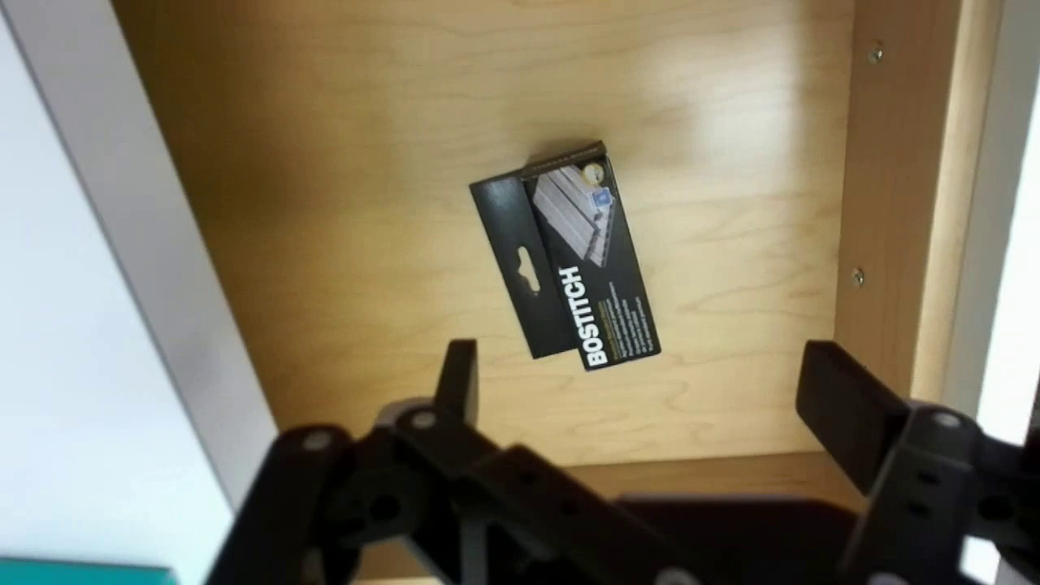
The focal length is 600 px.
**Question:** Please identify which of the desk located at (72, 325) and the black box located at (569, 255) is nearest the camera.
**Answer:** the desk

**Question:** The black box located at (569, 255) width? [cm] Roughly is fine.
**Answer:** approx. 7 centimetres

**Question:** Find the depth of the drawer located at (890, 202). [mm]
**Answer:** approx. 251 millimetres

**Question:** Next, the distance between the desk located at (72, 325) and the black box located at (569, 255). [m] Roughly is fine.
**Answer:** approx. 0.20 metres

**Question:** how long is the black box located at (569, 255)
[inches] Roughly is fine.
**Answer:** approx. 5 inches

